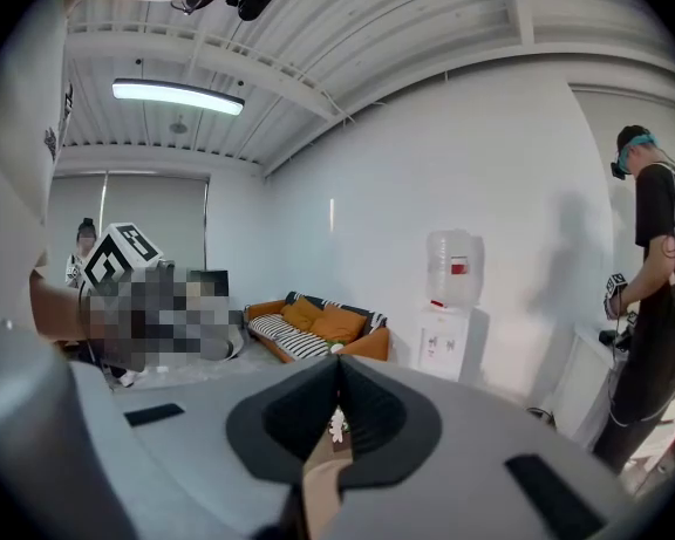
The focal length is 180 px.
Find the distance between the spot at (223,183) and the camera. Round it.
263 cm

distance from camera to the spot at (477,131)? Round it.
89 cm

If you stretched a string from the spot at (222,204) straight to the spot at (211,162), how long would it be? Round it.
77 cm

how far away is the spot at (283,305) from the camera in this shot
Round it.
258 cm

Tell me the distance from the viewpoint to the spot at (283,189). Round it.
280 cm

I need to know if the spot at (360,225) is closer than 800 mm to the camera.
no

